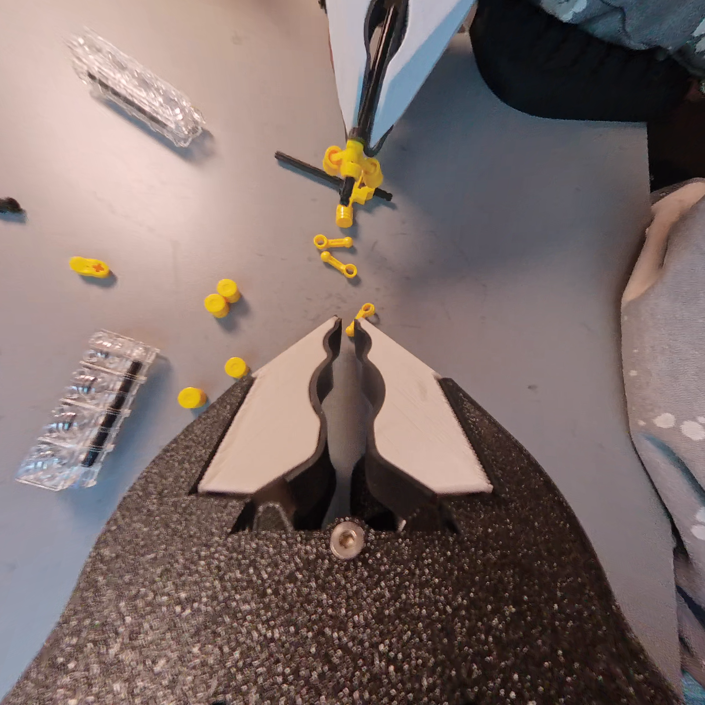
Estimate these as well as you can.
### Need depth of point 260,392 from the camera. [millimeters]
91 millimeters.

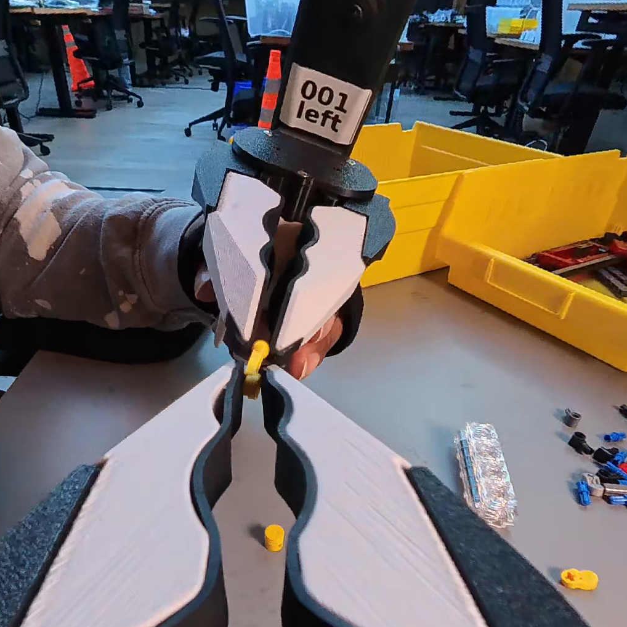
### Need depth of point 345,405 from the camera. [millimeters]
346 millimeters.

